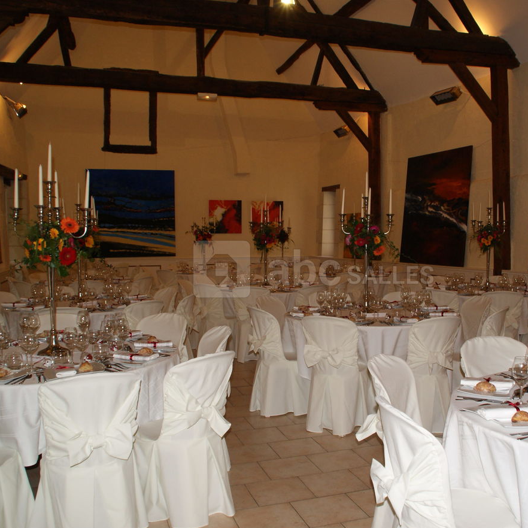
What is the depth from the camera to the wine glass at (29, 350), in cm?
332.0
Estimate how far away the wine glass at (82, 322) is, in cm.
421.5
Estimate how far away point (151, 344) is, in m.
3.743
